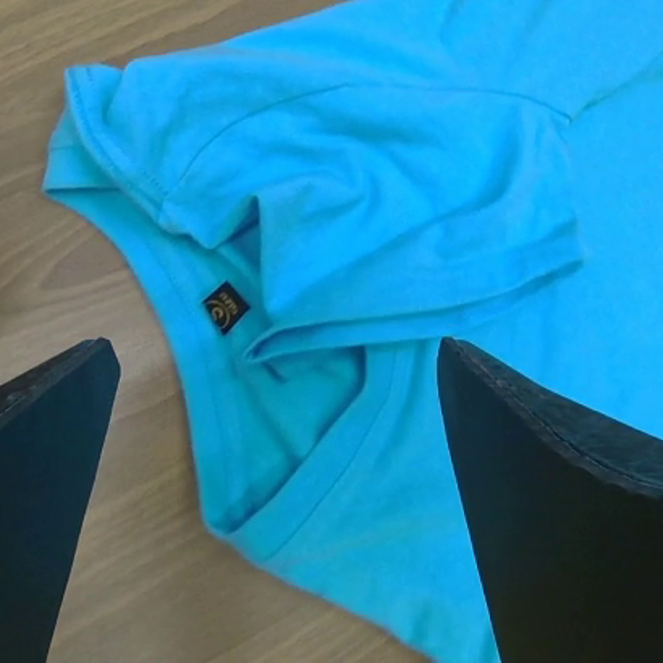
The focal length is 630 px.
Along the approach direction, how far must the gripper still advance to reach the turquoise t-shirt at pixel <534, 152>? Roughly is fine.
16 cm
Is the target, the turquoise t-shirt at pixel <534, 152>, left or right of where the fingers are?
right
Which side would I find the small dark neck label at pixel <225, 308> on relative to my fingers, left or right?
left
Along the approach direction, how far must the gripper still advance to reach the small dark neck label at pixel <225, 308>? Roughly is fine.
8 cm
